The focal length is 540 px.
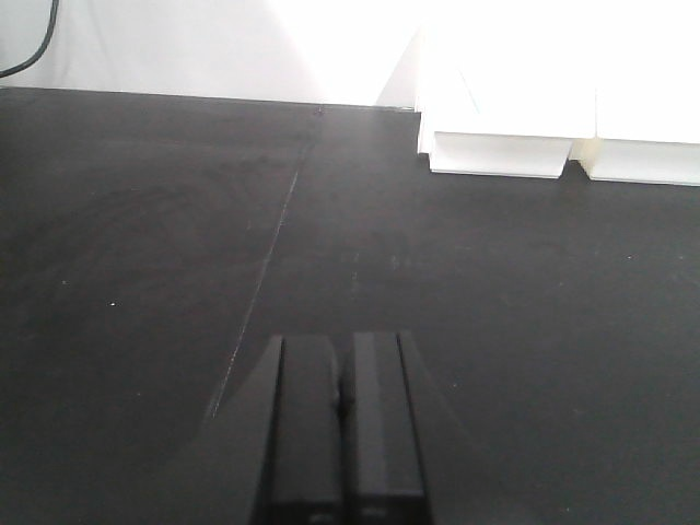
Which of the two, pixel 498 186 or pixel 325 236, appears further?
pixel 498 186

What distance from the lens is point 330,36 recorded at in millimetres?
694

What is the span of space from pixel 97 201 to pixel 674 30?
2.211ft

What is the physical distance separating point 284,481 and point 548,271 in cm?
37.7

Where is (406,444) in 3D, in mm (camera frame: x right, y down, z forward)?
(10, 31, 81)

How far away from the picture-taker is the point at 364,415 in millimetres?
86

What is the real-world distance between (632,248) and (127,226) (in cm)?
41.4

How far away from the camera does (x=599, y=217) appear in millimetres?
483

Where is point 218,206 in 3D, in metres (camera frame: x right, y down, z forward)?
(-0.108, -0.029, 0.483)

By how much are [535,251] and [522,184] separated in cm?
11.9

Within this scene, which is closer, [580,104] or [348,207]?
[348,207]

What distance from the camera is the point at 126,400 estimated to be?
0.297 meters

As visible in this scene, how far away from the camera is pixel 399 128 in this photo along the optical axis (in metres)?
0.652

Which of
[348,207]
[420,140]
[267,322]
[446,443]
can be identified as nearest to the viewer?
[446,443]

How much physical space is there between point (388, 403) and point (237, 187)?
44.3 cm

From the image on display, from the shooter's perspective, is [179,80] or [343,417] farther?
[179,80]

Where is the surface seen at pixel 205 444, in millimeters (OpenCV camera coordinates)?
(-19, 30, 78)

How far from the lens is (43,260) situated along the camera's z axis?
1.329ft

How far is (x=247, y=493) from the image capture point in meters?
0.067

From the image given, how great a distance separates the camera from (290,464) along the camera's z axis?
0.078m

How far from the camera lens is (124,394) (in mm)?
300

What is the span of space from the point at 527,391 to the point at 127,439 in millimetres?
219

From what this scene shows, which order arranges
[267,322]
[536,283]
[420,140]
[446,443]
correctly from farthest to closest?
[420,140], [536,283], [267,322], [446,443]
